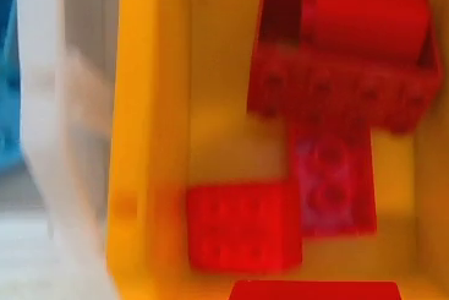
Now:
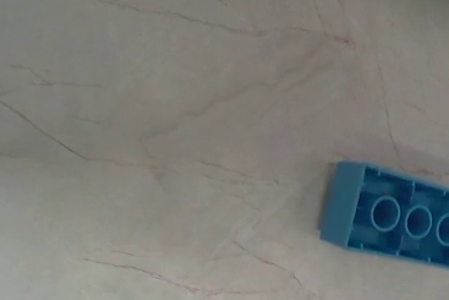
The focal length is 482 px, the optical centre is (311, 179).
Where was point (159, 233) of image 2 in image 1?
out of view
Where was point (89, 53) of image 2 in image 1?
out of view
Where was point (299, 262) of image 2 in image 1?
out of view
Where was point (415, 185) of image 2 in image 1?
out of view
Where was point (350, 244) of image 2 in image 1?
out of view
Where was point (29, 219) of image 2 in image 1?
out of view
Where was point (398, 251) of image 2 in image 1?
out of view
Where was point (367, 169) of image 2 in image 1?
out of view
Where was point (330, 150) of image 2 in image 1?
out of view
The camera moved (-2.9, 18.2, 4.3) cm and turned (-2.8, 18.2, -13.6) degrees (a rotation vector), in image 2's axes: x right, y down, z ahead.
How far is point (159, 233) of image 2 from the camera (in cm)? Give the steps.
In image 1: out of view, so can't triangulate
Depth by eye ≈ 16.3 cm
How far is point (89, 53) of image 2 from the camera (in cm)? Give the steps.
In image 1: out of view, so can't triangulate
Depth by eye ≈ 15.0 cm
